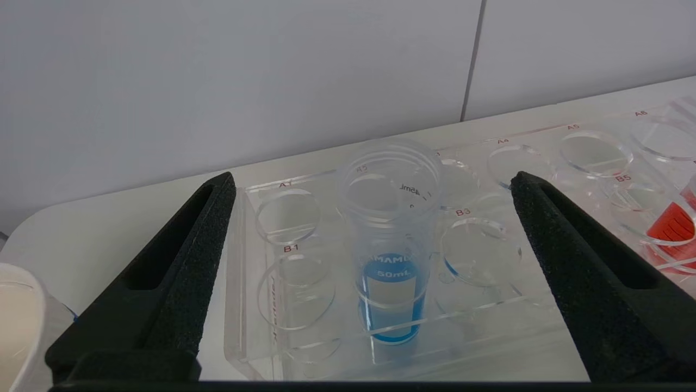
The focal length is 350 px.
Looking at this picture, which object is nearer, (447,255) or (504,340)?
(504,340)

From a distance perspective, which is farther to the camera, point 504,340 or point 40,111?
point 40,111

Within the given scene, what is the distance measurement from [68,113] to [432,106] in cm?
26.9

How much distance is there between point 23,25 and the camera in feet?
0.646

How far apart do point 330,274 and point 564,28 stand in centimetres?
25.2

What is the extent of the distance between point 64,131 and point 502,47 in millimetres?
328

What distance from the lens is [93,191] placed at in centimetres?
29.1

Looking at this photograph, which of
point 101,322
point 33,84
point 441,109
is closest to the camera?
point 101,322

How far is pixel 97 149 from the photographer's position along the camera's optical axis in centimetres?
26.2

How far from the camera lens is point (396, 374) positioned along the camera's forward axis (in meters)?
0.192

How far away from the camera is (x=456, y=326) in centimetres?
20.5

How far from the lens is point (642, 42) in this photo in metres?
0.288

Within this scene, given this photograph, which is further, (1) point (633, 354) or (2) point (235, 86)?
(2) point (235, 86)

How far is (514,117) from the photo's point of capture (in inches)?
11.92

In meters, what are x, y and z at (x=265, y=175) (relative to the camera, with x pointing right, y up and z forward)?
(-0.065, 0.015, 0.289)

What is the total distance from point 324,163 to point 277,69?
82mm

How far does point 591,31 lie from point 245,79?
0.875 ft

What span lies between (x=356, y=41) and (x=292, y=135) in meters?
0.090

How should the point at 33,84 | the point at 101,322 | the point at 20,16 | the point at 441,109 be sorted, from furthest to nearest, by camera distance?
the point at 441,109, the point at 33,84, the point at 20,16, the point at 101,322

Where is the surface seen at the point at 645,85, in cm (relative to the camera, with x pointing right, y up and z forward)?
(28.4, 10.2, 32.8)

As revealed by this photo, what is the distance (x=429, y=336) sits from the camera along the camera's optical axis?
0.203m

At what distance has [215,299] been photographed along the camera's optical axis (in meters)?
0.234

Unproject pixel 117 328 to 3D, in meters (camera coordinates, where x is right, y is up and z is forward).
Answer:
(-0.041, -0.024, 0.063)
